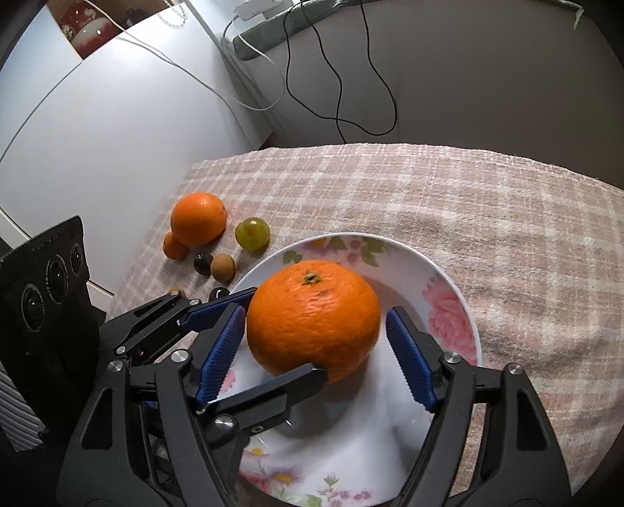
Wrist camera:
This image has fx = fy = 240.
| depth order the white floral plate vs the small brown fruit - farther | the small brown fruit |
| depth order the large orange vs the green grape - farther | the green grape |
| the green grape real width | 0.035 metres |
| depth reading for the checked tablecloth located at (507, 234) | 0.139 metres |
